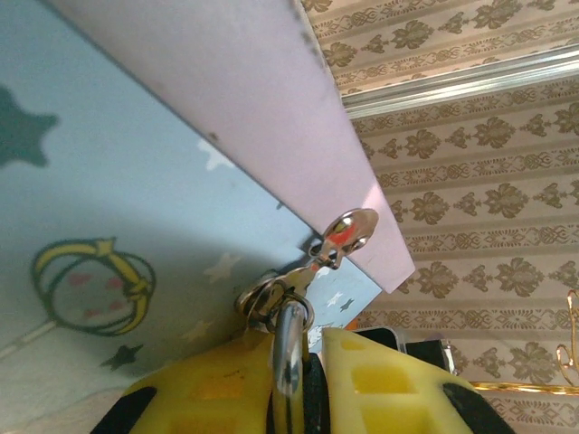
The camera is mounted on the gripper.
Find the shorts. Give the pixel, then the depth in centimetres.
I can't see the shorts here.

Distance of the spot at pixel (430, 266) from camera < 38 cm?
No

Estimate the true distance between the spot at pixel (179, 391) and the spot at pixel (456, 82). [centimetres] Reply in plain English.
Straight-line distance, the spot at pixel (179, 391) to the spot at pixel (456, 82): 80.8 cm.

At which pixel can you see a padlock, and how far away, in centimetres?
(288, 347), 6.8 cm

